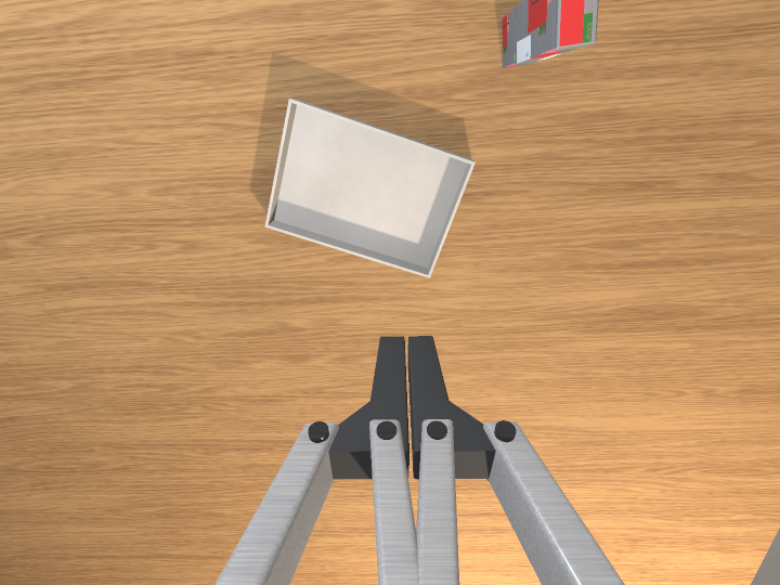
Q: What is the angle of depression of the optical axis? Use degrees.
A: 65°.
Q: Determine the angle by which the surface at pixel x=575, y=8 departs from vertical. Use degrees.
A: 90°.
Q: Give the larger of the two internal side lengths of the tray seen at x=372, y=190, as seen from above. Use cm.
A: 12 centimetres.
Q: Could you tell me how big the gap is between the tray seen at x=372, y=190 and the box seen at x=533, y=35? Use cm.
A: 6 centimetres.
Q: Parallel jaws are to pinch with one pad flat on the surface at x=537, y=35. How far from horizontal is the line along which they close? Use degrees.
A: 0°.
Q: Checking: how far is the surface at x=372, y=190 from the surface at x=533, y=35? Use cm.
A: 14 centimetres.
